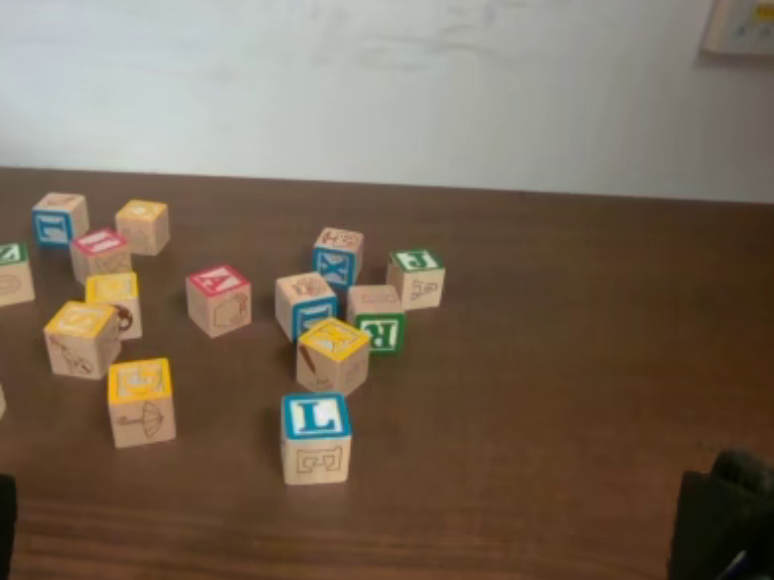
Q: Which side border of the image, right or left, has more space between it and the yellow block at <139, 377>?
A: right
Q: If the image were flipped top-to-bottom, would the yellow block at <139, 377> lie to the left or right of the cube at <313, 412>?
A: left
